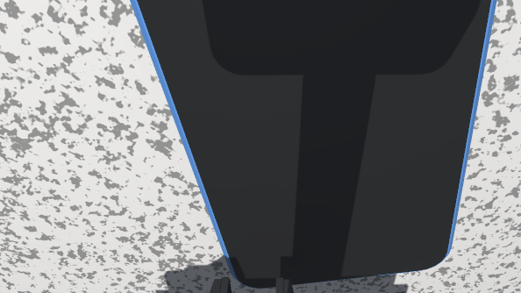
Is the phone at (324, 126) positioned less than 30 mm from the arm's fingertips? Answer yes or no.
Answer: no
Can you confirm the jaws are lined up with the spot at (68, 60) to within 48 mm? Answer yes or no.
Answer: no
would 10 mm of forward travel leave the gripper short of the spot at (488, 96)
Answer yes or no.
Answer: yes
